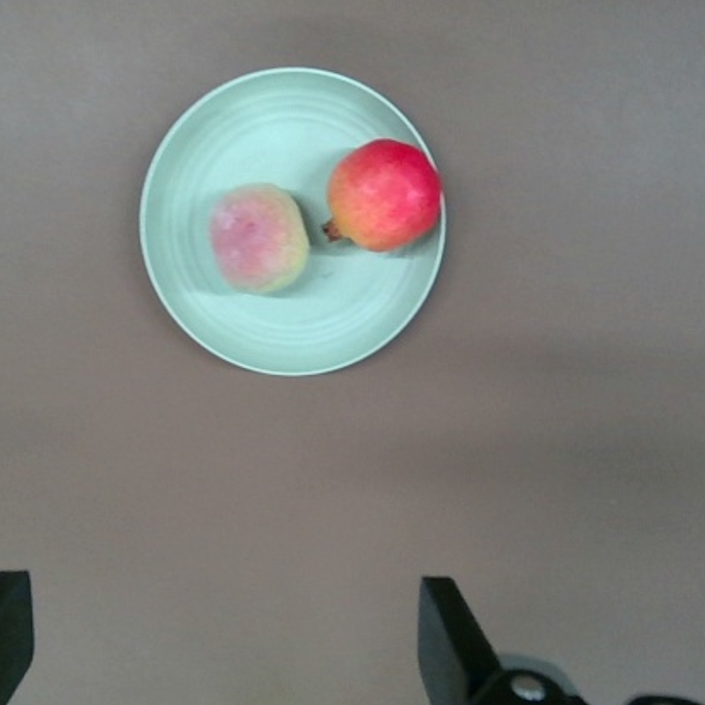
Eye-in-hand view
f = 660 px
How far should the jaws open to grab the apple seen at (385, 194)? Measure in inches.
3 inches

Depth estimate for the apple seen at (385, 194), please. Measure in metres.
0.44 metres

